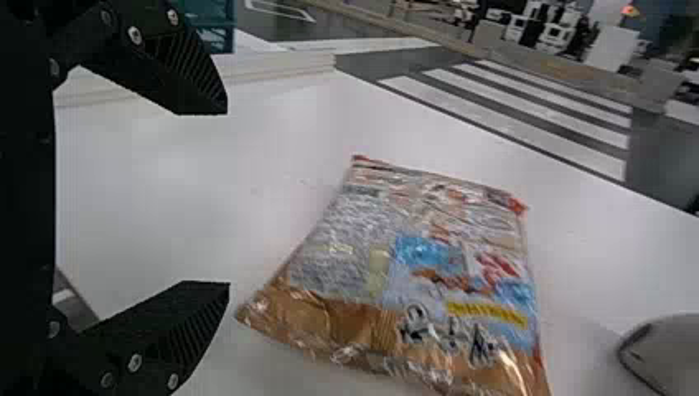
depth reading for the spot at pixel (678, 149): 3.7 m
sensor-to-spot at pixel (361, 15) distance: 7.0 m
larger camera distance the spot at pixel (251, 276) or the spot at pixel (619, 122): The spot at pixel (619, 122)
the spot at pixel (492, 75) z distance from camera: 5.0 m
